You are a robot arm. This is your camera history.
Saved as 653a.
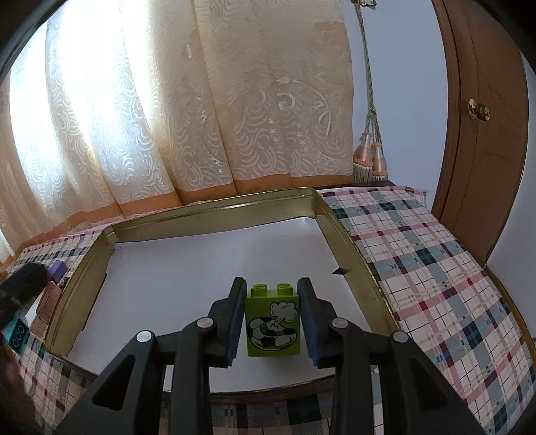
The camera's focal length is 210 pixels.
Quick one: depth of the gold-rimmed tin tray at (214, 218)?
It's roughly 24.5 cm from the lens.
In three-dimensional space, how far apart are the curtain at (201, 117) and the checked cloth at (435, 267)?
I get 35.9 cm.
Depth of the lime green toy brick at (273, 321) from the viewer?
That's 10.3 cm.
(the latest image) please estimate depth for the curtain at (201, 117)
25.5 cm or so.
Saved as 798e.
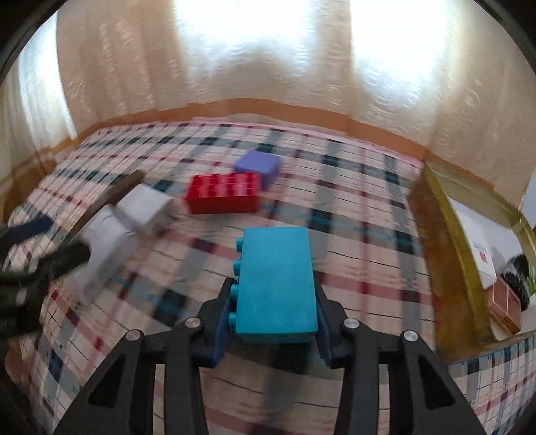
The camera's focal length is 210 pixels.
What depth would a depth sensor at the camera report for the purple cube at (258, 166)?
18.9 cm, roughly.
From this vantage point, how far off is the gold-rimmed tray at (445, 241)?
That's 11.7 cm.
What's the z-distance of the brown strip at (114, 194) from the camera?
15.1 cm, roughly.
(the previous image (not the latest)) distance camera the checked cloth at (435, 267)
Depth: 16.9 cm.
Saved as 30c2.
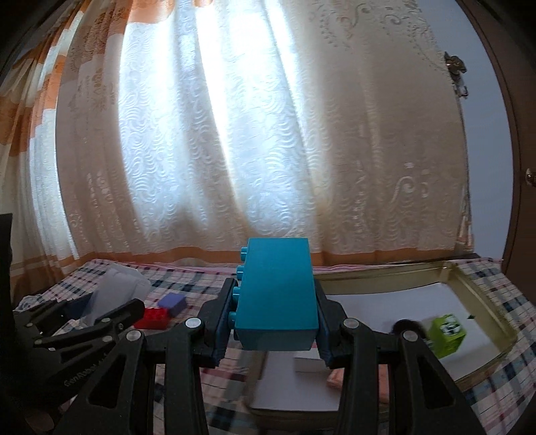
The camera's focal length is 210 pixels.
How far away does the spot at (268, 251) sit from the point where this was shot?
About 12.0 cm.
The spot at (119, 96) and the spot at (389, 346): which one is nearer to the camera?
That's the spot at (389, 346).
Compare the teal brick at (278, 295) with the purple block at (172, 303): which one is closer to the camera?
The teal brick is closest.
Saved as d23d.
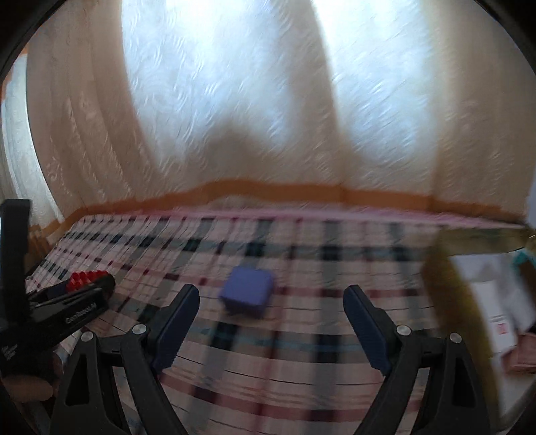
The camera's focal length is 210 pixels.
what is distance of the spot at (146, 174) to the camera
Roughly 28.7 cm from the viewpoint.
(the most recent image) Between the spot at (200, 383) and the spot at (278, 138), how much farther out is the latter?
Approximately 11.9 cm.
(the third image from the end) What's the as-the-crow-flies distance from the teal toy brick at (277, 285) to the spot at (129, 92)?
About 48.1 cm, straight-line.
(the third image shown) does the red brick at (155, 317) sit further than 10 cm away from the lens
yes
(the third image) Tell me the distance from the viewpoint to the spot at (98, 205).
About 45.5 cm from the camera.
